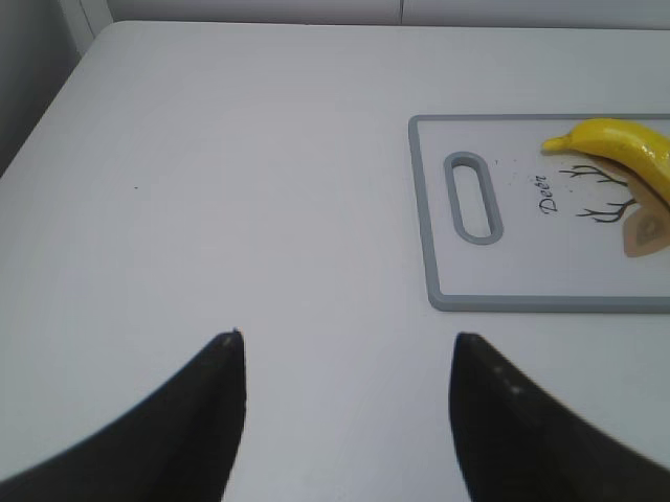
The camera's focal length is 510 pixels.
> does the gripper need to shift right to line up with the banana located at (x=623, y=146)
(yes/no)
yes
> does the gripper need to shift right to line up with the board located at (x=544, y=303)
(yes/no)
yes
> how far do the fingers have to go forward to get to the board located at (x=544, y=303)
24.1 centimetres forward.
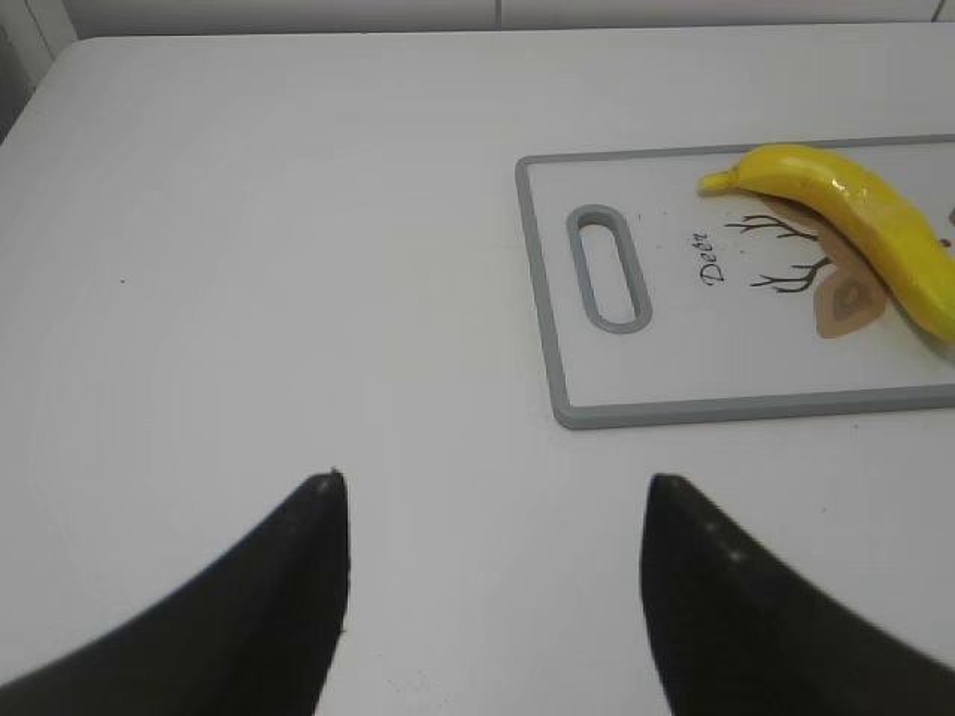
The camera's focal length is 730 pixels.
> does the gripper need to shift right to line up with the cutting board located at (x=716, y=407)
(yes/no)
yes
> does the gripper need to shift right to line up with the banana located at (x=858, y=224)
(yes/no)
yes
> how far do the fingers have to go forward to get to the banana located at (x=858, y=224)
34.8 centimetres forward.
